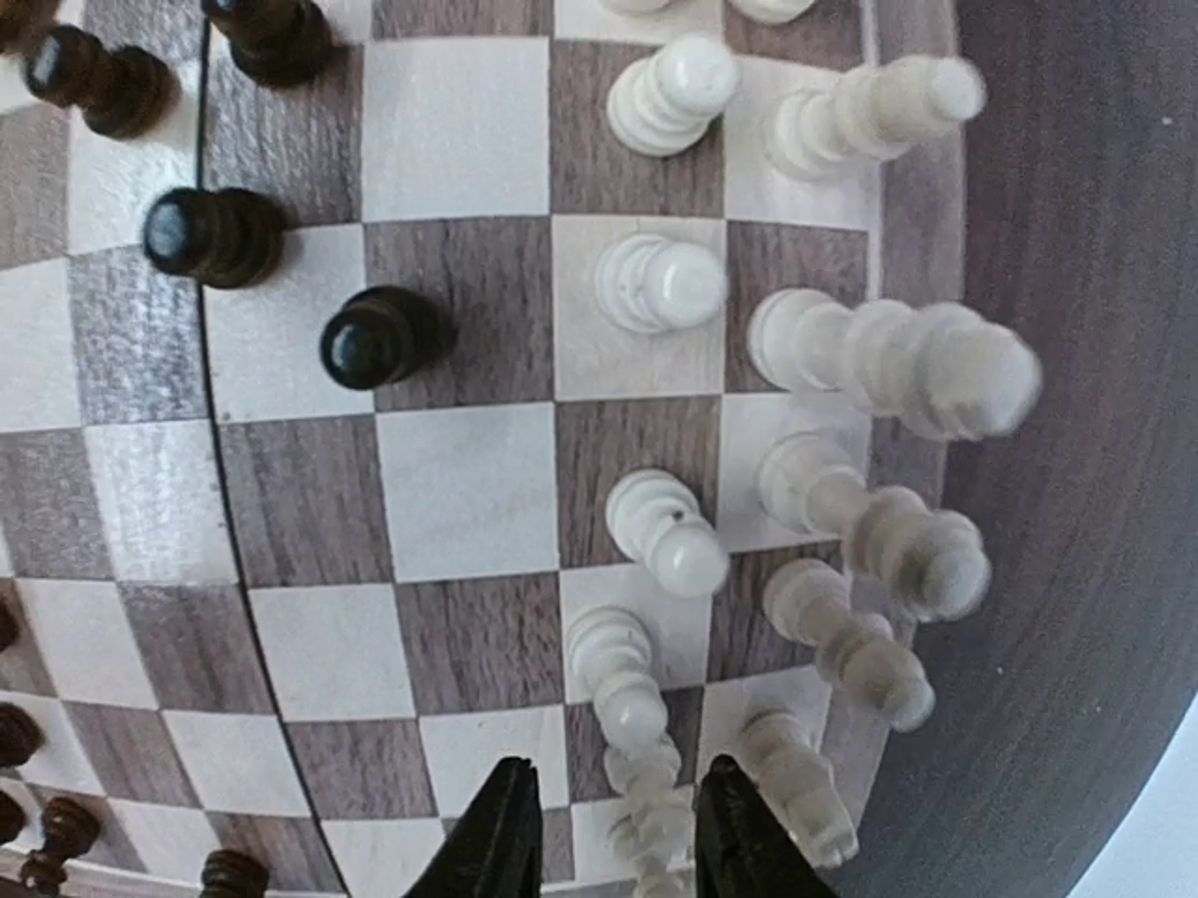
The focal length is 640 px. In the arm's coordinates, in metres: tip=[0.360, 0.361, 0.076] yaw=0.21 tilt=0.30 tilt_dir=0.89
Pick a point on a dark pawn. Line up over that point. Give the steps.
Dark pawn: at (218, 238)
Spot straight below the gripper: (583, 687)
Offset right in the image: about -0.048 m
Offset up in the image: about 0.085 m
Image right, in the arm's axes = (cos(yaw), sin(yaw)) = (cos(0.21), sin(0.21)) = (0.978, 0.208)
Image up, in the arm's axes = (-sin(yaw), cos(yaw)) = (-0.208, 0.978)
Move = offset right * image right + offset up * image up = -0.048 * (0.978, 0.208) + 0.085 * (-0.208, 0.978) = (-0.065, 0.073) m
New position = tip + move = (0.360, 0.361) + (-0.065, 0.073) = (0.295, 0.434) m
Length of the move = sqrt((-0.065)^2 + 0.073^2) = 0.098 m
Lined up to begin with (within 0.02 m)? 0.098 >= 0.02, so no
